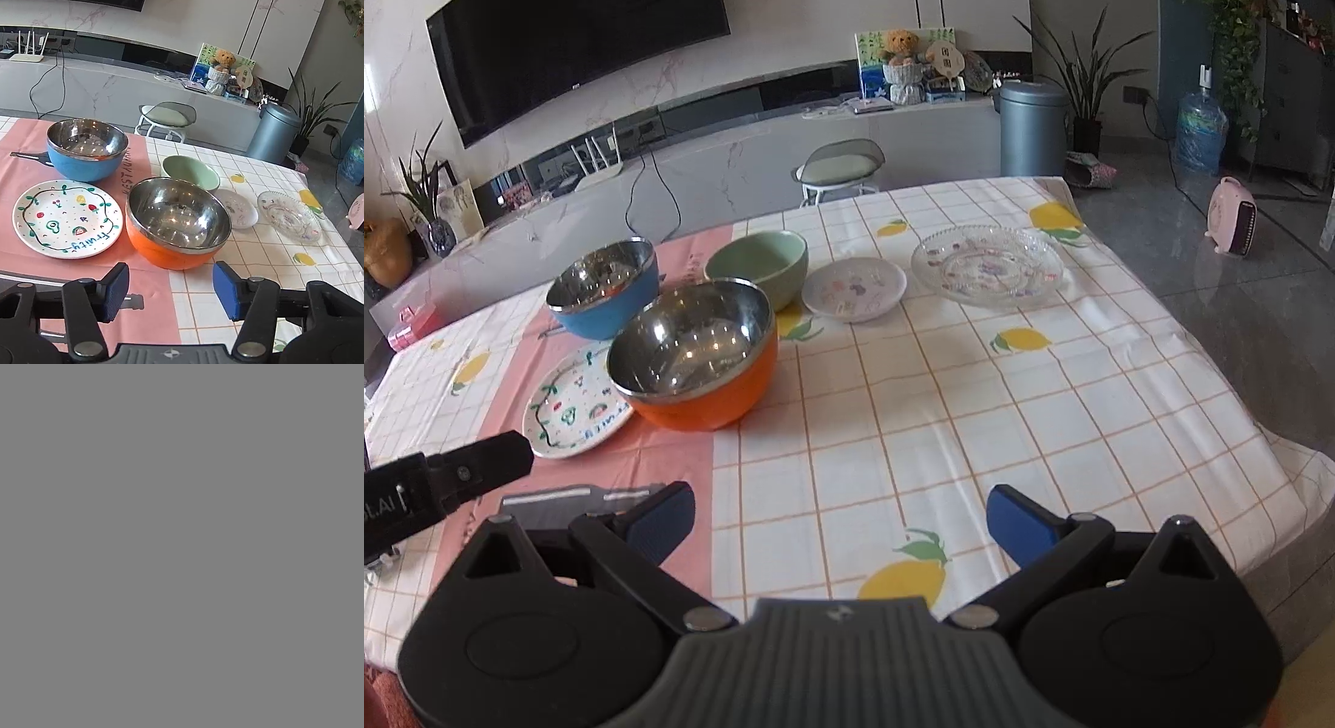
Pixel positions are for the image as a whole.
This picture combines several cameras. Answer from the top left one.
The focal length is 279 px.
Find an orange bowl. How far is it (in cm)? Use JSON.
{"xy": [177, 223], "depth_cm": 34.7}
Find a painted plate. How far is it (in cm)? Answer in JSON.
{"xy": [68, 219], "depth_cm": 33.7}
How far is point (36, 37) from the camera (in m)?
1.304
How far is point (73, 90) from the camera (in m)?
1.383
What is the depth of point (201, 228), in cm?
34.4
